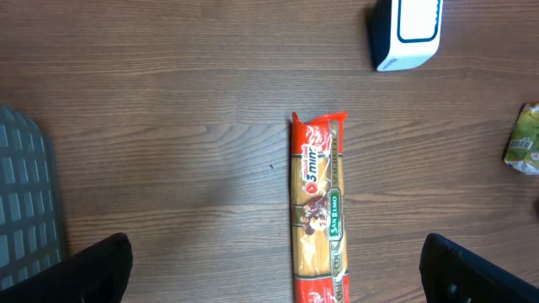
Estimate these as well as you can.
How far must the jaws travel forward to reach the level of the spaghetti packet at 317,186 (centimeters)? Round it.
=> 28
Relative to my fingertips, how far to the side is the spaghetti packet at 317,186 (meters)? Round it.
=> right 0.07
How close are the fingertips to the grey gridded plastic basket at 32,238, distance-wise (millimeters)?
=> 316
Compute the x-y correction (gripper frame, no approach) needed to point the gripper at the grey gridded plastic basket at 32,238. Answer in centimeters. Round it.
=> left 25; down 13
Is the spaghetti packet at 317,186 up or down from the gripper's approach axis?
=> down
